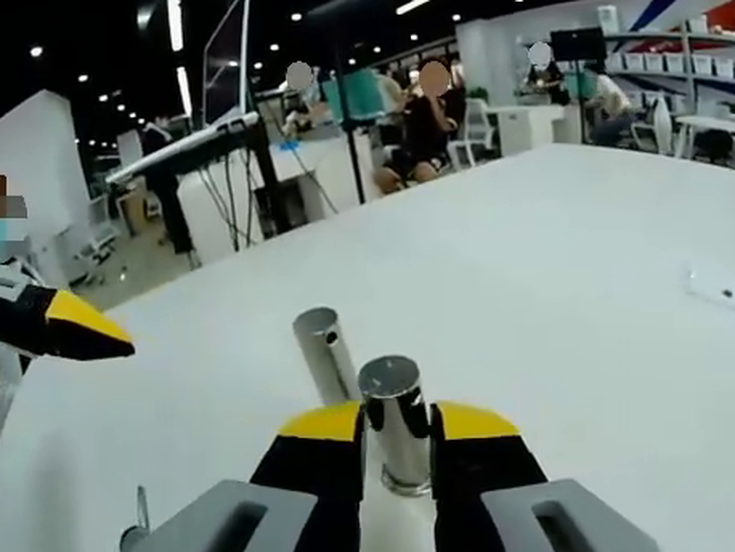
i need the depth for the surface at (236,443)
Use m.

0.159

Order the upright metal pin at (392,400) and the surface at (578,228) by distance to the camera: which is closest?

upright metal pin at (392,400)

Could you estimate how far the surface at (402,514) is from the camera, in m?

0.112

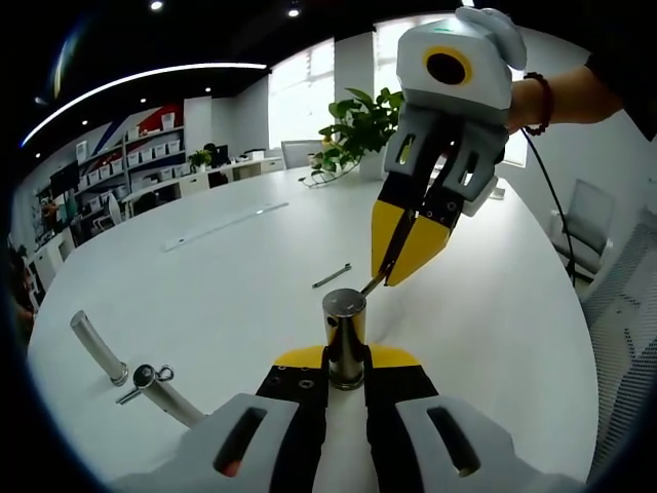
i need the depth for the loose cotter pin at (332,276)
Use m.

0.221

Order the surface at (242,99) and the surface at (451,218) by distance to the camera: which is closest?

surface at (451,218)

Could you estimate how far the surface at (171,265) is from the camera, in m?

0.242

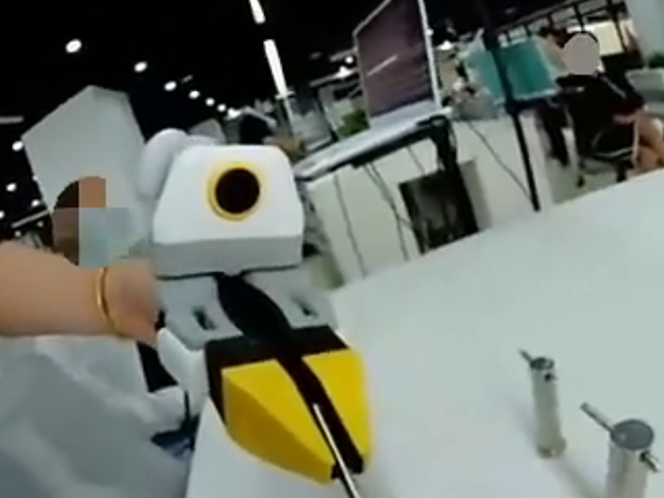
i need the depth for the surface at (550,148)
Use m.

2.337

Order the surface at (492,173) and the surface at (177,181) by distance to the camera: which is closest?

surface at (177,181)

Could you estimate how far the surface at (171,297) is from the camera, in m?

0.183

